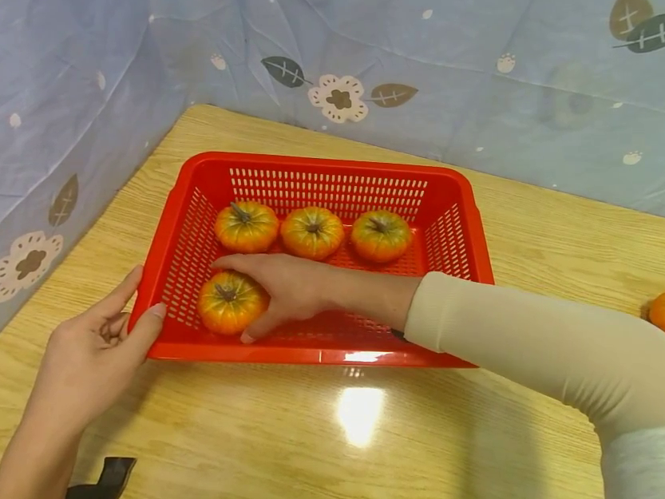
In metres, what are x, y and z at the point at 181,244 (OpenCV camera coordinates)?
(-0.162, -0.006, 0.409)

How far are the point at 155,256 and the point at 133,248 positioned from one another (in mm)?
151

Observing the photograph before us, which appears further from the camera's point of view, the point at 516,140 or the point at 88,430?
the point at 516,140

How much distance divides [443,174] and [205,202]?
0.968 feet

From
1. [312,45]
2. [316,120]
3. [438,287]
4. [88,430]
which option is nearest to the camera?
[438,287]

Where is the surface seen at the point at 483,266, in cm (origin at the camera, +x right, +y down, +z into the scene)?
(16.2, 2.1, 39.3)

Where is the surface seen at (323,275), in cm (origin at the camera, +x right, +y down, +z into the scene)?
(-0.8, 2.7, 35.2)

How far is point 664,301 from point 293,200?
1.644 feet

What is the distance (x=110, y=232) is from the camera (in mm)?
509

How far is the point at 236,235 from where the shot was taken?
0.455 metres

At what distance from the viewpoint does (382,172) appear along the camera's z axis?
1.552 feet

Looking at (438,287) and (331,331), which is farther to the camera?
(331,331)

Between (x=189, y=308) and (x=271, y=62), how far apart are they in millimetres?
397

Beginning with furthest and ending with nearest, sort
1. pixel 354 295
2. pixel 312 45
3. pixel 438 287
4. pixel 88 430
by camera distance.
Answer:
pixel 312 45, pixel 88 430, pixel 354 295, pixel 438 287

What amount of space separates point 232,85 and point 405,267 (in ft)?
1.372

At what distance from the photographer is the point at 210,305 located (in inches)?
15.97

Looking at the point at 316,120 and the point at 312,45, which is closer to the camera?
the point at 312,45

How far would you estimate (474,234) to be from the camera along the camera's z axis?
411 mm

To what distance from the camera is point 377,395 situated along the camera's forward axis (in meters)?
0.419

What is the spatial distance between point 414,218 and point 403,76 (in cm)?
21.5

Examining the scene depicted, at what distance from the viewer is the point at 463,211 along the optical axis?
0.429 m

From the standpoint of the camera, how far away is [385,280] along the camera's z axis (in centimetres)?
33.0

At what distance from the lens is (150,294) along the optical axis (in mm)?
359
